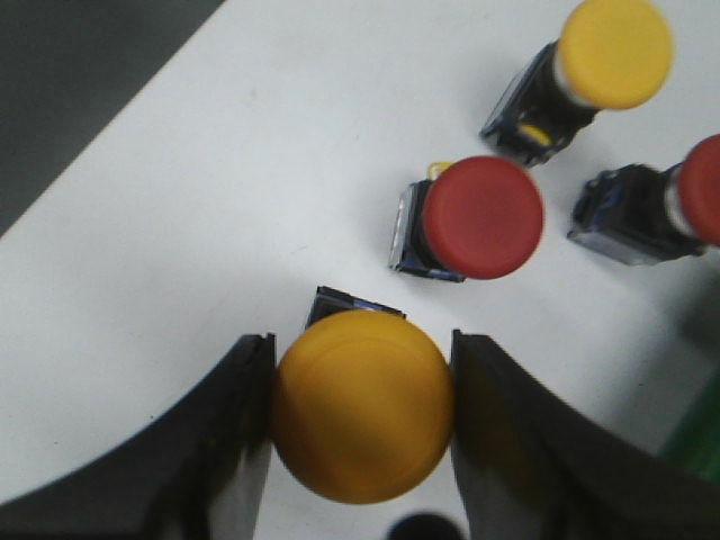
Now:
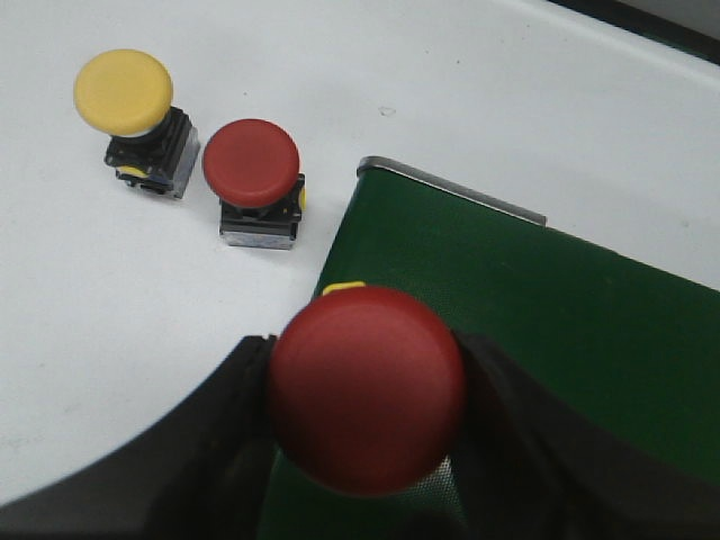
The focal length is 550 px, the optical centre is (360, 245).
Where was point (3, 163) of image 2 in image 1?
[360, 63]
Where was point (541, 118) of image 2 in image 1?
out of view
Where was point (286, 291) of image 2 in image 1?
[612, 311]
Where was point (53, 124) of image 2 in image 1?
[419, 34]
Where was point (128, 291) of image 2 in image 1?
hidden
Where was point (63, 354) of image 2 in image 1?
[378, 299]
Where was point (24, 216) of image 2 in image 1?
[369, 132]
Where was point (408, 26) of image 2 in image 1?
out of view
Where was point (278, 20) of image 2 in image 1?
out of view
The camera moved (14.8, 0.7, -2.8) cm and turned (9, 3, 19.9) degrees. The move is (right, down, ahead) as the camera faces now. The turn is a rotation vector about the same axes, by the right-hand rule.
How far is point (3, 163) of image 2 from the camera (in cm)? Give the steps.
Same point in image 1: (360, 63)
Lens distortion: small
Corrected for the turn = (360, 63) rotated by (-9, -3, -19.9) degrees = (287, 168)
Disparity in x = 287 - 3 = 284 px
Pixels from centre = 287 - 360 = -73 px
Depth = (focal length * move right - pixels from centre * move ahead) / disparity = (550 * 14.8 - (-73) * (-2.8)) / 284 = (8140 - 204.4) / 284 = 7935.6 / 284 = 27.9 cm
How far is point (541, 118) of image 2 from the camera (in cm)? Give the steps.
Same point in image 1: out of view, so can't triangulate
Depth by eye ≈ 32.4 cm
